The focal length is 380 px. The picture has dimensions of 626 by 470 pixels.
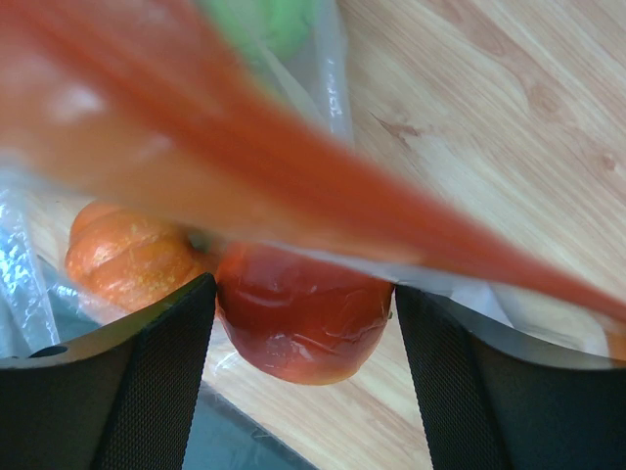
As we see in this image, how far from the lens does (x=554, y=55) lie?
7.57 inches

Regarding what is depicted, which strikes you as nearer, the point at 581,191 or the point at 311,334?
the point at 311,334

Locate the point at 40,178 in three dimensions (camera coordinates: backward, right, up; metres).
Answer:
(-0.231, -0.165, 0.034)

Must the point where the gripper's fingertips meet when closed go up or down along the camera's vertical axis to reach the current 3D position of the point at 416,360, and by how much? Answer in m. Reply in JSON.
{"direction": "down", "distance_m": 0.021}

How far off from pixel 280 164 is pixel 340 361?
0.122 metres

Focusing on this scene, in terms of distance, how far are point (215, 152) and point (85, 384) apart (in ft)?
0.561

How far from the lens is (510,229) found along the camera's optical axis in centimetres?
21.4

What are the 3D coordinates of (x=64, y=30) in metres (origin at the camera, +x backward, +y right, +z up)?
(-0.208, -0.136, 0.113)

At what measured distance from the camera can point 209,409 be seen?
0.256 metres

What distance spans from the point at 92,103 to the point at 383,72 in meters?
0.166

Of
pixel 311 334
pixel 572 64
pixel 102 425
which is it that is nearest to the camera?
pixel 102 425

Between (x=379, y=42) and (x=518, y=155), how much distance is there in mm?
97

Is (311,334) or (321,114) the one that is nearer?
(311,334)

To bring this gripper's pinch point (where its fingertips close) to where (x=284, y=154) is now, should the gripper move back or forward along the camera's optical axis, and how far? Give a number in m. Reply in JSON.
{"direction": "forward", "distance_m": 0.066}

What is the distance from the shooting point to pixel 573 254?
21.3cm

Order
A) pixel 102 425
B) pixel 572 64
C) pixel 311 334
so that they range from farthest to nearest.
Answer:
pixel 572 64 > pixel 311 334 > pixel 102 425

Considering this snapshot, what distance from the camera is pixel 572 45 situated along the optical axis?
19.0 centimetres

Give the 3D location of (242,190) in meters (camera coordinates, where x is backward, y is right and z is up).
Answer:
(-0.222, -0.039, 0.025)

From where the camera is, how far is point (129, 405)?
0.079m

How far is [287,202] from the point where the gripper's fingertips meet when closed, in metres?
0.083

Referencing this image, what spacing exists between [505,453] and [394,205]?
15.7 cm

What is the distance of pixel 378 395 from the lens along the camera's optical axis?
0.244 m

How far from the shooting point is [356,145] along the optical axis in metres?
0.211

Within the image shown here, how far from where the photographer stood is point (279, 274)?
131 mm

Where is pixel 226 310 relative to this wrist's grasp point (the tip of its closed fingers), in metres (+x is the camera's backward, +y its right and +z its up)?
(0.011, -0.029, -0.008)
